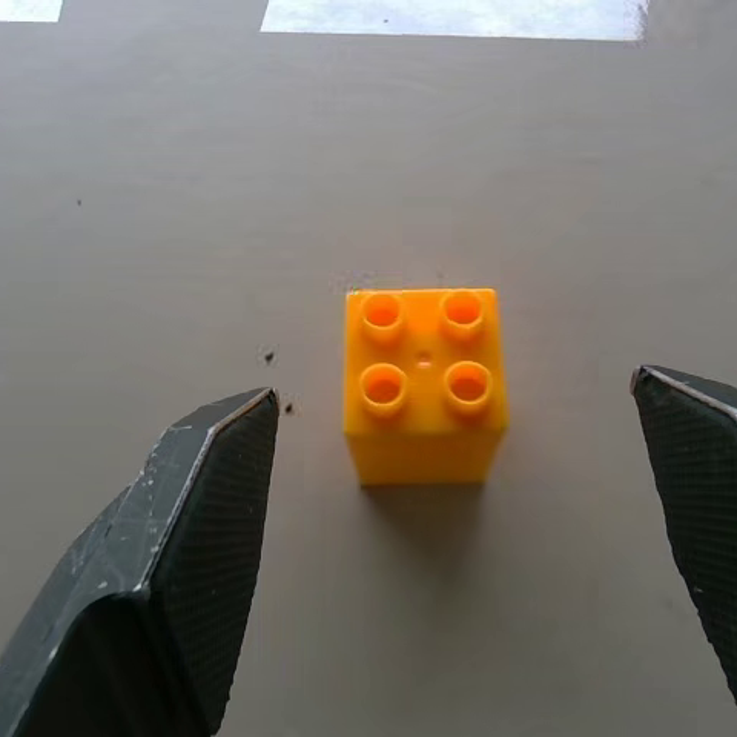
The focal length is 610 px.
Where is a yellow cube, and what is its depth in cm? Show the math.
Pixel: (424, 372)
Edges: (345, 388), (505, 385)
Size in pixels = √((505 - 345)² + (388 - 385)²) = 160 px
Physical size ≈ 2.9 cm
Depth = focal length × physical size / size in pixels = 610 × 2.9 / 160 = 11.1 cm
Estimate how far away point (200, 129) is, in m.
0.19
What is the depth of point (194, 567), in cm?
6.5
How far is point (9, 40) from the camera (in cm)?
20.4
